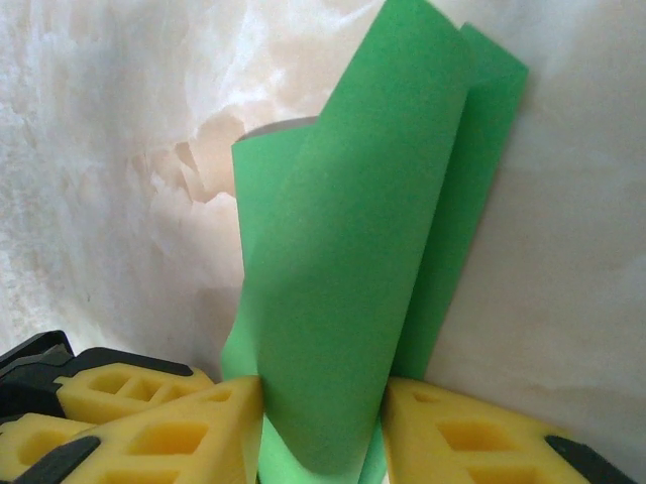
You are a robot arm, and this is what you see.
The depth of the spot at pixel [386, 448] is 9.2 cm.
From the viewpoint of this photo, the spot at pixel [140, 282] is 17.8 cm away.
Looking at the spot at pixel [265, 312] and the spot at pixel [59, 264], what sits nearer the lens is the spot at pixel [265, 312].
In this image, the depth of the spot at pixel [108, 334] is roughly 21.7 cm.
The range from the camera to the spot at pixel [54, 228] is 25.4 cm.
